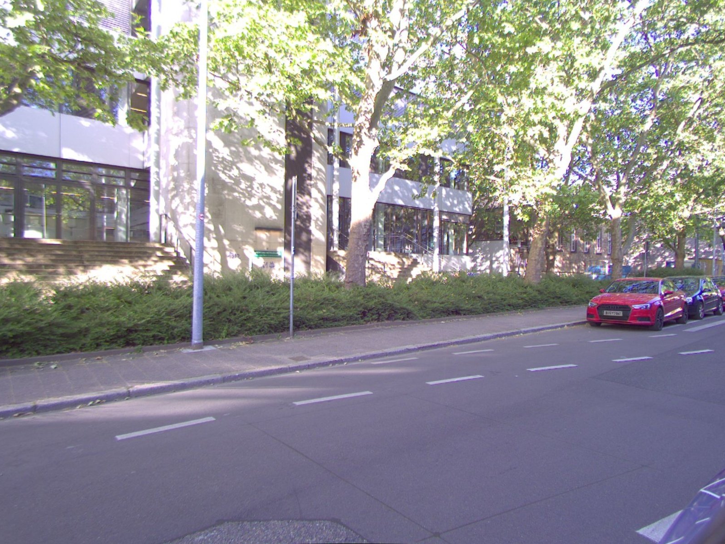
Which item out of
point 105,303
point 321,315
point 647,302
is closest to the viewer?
point 105,303

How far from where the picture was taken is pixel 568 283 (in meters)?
19.8

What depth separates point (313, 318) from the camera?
9844mm

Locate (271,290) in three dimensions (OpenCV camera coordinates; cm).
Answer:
(-206, 41, 1009)

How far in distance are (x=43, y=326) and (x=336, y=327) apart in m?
5.48

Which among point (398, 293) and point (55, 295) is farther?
point (398, 293)

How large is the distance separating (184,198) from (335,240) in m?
7.36

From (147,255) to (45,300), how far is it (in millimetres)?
7647

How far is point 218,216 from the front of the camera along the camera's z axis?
16613 millimetres

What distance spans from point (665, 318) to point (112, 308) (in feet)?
44.1

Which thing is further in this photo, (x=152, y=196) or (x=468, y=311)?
(x=152, y=196)

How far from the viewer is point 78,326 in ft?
23.5

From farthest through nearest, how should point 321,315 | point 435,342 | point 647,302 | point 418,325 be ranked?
1. point 647,302
2. point 418,325
3. point 321,315
4. point 435,342

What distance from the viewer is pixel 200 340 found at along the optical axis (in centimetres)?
792

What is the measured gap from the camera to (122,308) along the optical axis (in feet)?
25.8

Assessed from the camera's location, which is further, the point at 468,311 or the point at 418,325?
the point at 468,311

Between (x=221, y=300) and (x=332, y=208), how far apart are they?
12768 mm

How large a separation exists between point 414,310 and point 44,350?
816 centimetres

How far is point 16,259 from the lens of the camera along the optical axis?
40.3 ft

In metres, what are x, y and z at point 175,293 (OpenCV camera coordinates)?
(-3.83, 0.41, 9.10)

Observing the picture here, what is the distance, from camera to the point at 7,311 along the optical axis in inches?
262

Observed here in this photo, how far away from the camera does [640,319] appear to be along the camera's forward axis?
1209cm

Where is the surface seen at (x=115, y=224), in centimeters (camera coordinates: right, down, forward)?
(-1092, -201, 1963)
